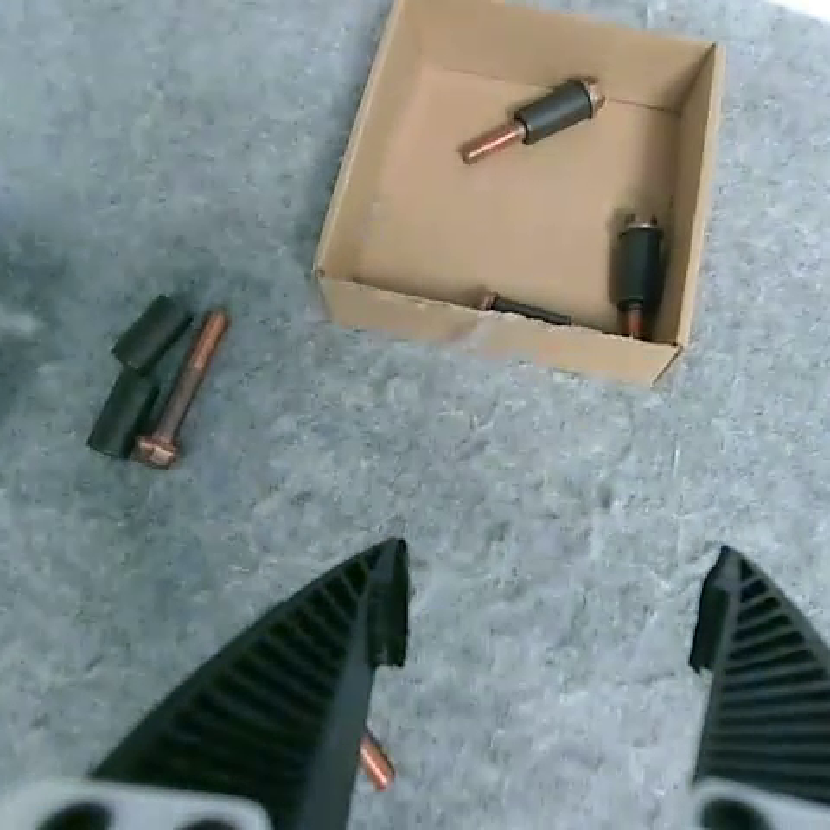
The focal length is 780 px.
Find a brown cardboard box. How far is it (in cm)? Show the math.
Pixel: (485, 329)
Edge pixels: (347, 148), (706, 220)
Size in pixels = √((706 - 347)² + (220 - 148)²) = 366 px
Physical size ≈ 15.1 cm
Depth = focal length × physical size / size in pixels = 780 × 15.1 / 366 = 32.2 cm
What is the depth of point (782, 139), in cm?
38.9
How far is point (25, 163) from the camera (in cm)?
37.6
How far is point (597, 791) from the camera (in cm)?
30.4
